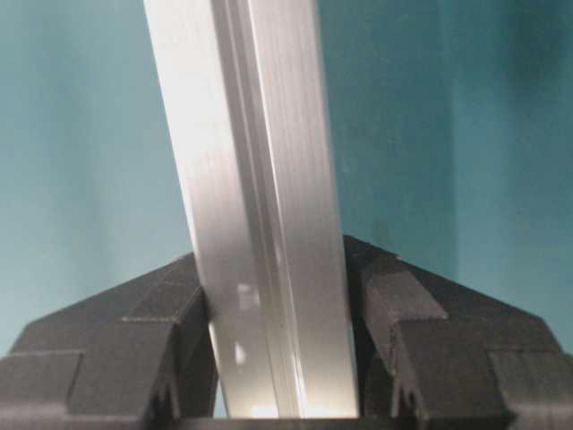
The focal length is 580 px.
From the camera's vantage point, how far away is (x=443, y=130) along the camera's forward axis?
0.226 metres

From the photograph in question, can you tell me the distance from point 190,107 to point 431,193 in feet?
0.504

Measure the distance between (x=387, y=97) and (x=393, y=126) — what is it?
0.46 inches

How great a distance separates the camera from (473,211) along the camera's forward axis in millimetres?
237

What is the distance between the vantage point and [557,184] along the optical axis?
231 mm

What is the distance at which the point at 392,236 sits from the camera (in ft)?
0.796

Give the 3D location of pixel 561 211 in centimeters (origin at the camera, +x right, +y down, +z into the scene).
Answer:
(11.3, -0.5, 23.5)

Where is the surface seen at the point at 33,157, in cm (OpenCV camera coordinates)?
(-10.4, -2.8, 24.4)

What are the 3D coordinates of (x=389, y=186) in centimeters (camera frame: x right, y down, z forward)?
(4.3, -1.5, 23.5)

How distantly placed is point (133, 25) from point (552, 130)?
16.5cm

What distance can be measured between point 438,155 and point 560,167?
48 millimetres

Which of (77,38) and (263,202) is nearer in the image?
(263,202)

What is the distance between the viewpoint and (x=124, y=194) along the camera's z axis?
247mm

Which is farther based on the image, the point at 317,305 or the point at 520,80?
the point at 520,80

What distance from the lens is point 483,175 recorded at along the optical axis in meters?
0.232

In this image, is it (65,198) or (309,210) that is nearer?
(309,210)

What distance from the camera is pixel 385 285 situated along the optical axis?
0.102m

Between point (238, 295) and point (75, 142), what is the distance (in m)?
0.158

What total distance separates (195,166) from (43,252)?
181mm

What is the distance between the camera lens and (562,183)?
0.757ft

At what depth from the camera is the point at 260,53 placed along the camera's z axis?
101 mm
